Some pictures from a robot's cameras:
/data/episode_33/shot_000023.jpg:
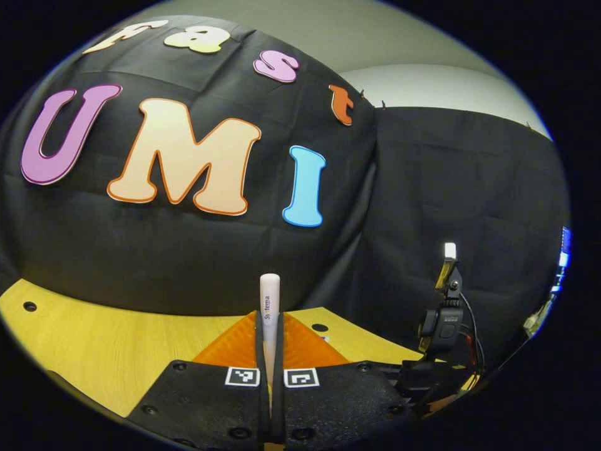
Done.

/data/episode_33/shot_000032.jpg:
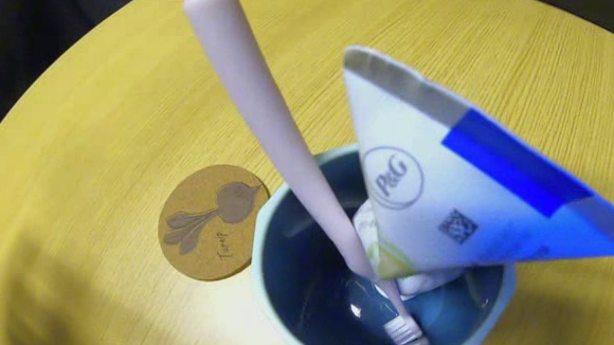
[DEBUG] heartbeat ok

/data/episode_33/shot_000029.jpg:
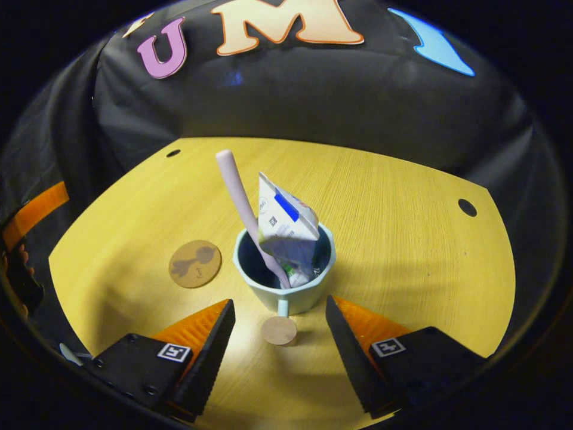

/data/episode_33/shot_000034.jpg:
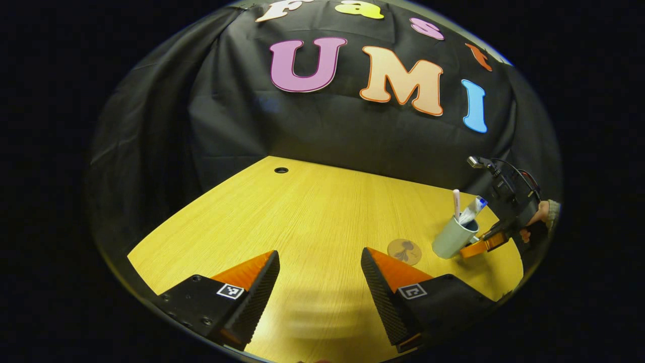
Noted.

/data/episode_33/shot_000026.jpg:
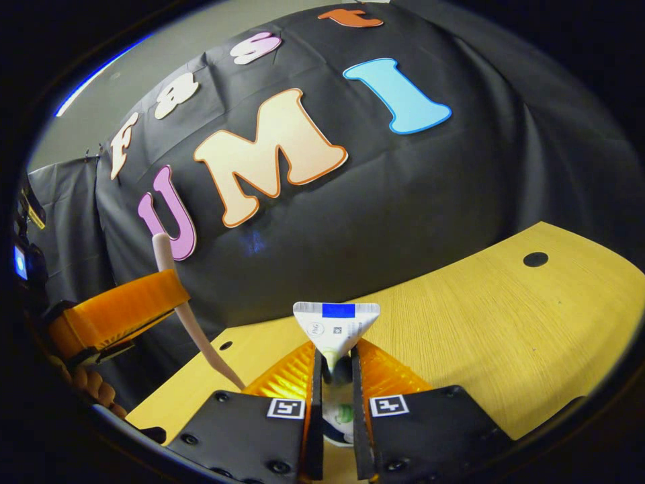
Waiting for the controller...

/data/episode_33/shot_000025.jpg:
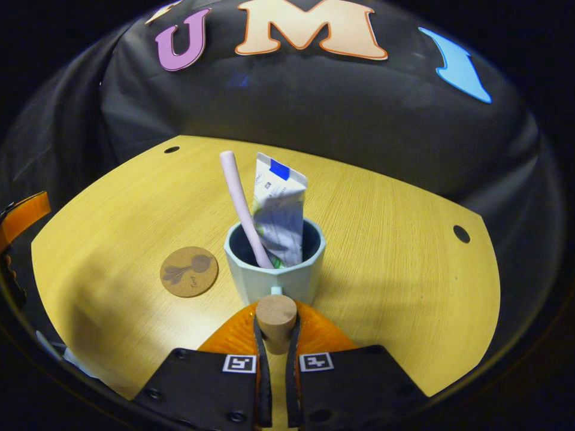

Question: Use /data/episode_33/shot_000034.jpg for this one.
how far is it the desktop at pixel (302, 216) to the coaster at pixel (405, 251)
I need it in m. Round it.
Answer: 0.25m.

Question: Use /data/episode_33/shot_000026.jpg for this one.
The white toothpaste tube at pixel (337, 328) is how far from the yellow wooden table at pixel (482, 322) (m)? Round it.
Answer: 0.25m.

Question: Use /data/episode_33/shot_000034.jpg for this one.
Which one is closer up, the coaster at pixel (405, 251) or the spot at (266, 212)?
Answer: The coaster at pixel (405, 251).

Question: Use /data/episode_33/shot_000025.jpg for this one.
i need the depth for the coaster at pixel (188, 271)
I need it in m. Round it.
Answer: 0.22m.

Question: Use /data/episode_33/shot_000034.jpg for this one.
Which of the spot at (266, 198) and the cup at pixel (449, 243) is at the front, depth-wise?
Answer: The cup at pixel (449, 243).

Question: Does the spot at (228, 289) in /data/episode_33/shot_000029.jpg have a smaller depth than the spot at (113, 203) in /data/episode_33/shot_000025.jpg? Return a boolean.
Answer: True

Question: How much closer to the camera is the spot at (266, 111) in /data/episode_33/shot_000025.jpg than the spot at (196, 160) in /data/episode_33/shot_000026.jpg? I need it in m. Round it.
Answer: 0.08m.

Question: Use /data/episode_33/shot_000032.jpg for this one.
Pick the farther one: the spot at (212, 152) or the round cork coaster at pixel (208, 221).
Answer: The spot at (212, 152).

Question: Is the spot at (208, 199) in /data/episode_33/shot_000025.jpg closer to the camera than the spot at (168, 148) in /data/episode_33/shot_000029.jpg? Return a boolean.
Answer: True

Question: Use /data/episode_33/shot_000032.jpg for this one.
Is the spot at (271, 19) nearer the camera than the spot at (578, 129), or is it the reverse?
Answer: The spot at (578, 129).

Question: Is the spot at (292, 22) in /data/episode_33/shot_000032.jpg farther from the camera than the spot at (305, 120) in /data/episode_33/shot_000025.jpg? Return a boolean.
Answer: False

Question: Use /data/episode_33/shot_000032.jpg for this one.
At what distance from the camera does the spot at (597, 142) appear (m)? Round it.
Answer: 0.18m.

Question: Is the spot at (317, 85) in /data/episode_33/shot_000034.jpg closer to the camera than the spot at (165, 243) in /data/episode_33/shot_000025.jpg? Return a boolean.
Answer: False

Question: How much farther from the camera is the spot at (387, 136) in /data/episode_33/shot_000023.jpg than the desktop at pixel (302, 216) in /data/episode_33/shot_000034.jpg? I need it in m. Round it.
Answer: 0.47m.

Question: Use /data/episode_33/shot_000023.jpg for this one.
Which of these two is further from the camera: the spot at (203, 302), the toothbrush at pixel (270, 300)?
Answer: The spot at (203, 302).

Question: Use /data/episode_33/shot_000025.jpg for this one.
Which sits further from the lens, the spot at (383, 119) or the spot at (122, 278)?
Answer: The spot at (383, 119).

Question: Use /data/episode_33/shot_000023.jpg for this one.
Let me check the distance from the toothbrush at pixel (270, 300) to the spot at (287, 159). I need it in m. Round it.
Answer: 0.50m.

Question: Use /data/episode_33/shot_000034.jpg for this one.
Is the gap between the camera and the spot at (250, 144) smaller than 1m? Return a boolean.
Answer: True

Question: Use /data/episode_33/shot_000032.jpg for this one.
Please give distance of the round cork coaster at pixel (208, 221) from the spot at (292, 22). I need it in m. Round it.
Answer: 0.24m.

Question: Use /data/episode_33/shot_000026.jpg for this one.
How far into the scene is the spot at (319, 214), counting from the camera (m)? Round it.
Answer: 0.49m.

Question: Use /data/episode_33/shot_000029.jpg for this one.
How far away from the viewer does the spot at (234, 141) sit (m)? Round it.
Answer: 0.53m.

